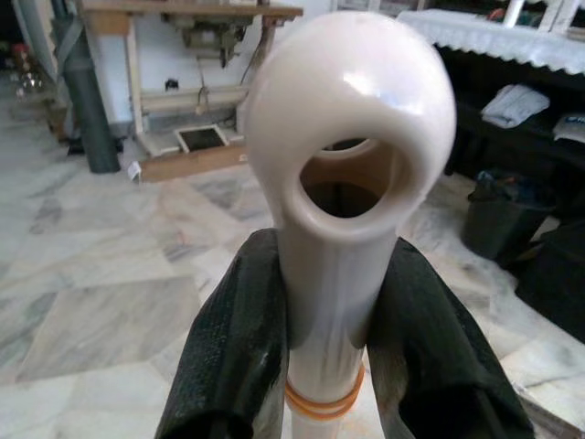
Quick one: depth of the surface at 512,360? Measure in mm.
Approximately 1053 mm
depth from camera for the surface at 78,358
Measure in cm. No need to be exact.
Approximately 95 cm
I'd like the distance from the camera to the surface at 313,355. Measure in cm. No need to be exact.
Approximately 9 cm
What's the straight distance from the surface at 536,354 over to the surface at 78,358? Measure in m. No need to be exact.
Approximately 1.26 m
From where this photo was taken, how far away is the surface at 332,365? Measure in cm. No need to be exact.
Approximately 9 cm
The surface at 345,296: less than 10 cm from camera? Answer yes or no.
Yes
